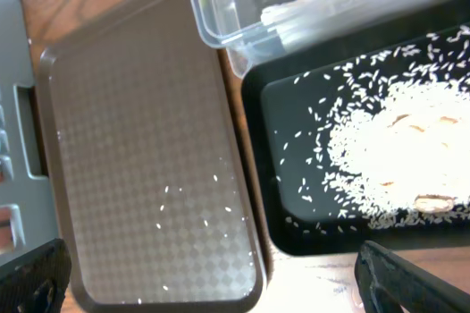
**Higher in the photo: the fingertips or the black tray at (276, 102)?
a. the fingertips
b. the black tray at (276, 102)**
b

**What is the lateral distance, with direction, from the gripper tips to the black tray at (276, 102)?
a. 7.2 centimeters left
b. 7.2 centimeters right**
b

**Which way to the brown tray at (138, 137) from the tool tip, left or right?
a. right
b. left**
b

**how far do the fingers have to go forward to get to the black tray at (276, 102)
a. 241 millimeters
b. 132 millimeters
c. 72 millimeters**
a

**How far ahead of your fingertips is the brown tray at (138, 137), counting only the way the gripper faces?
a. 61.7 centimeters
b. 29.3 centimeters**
b

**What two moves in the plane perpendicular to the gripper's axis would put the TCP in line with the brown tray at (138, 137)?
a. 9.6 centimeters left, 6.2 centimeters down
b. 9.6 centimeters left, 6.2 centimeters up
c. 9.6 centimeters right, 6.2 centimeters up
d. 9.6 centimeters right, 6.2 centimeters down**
a

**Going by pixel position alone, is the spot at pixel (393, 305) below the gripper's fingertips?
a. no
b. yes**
b

